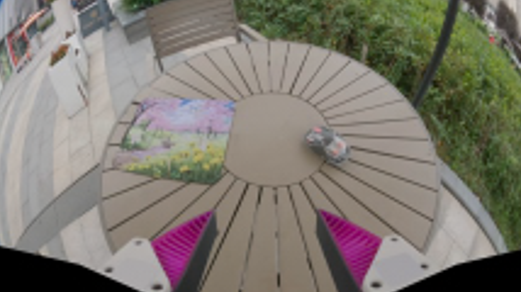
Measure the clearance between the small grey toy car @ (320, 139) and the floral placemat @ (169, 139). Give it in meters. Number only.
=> 0.158
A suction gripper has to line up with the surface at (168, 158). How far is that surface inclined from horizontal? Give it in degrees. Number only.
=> 1
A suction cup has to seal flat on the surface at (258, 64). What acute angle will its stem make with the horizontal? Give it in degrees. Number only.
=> 90
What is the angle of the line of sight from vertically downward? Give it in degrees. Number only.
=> 36
